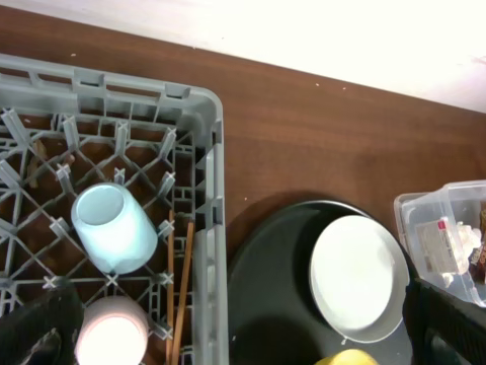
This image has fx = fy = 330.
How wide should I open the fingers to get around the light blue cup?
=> 63 millimeters
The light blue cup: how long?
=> 95 millimeters
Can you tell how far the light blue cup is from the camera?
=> 300 millimeters
